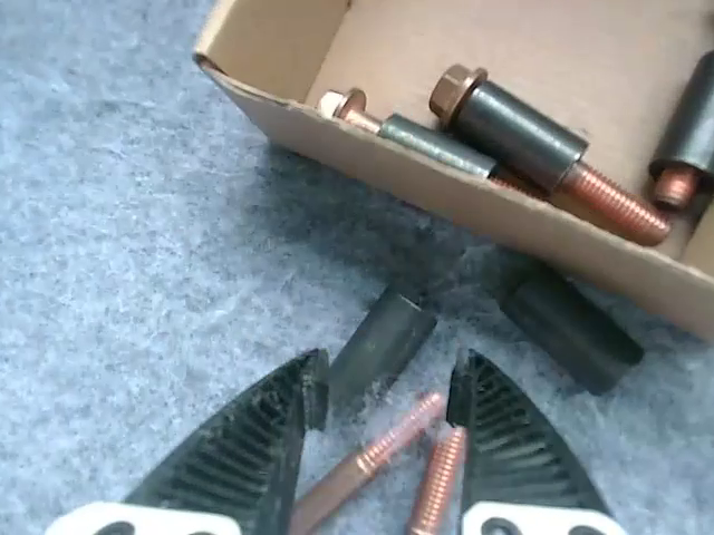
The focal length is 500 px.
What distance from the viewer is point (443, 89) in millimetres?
142

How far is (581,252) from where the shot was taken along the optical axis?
0.377 ft

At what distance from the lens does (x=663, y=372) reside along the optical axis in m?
0.137

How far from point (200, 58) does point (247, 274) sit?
6.7 cm

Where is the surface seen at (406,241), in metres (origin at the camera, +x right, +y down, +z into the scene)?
(0.012, -0.008, 0.156)

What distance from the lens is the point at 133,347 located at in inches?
6.59

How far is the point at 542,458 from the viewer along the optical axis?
9.0cm

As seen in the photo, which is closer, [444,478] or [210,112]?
[444,478]

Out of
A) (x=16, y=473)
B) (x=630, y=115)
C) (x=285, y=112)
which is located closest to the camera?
(x=285, y=112)

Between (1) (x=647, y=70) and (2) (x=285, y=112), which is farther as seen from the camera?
(1) (x=647, y=70)

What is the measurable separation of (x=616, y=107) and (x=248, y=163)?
0.117m

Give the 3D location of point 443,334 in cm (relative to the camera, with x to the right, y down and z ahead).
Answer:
(2.2, 2.0, 14.9)

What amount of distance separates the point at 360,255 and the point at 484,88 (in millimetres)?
60

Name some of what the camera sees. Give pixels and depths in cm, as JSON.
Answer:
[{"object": "loose dark sleeve", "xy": [379, 340], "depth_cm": 13.9}, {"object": "copper bolt", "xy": [616, 203], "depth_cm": 13.5}]

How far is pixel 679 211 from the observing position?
0.454ft

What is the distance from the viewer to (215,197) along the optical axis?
0.171m

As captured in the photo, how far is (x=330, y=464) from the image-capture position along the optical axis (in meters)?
0.149

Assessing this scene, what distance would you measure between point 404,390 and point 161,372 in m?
0.079
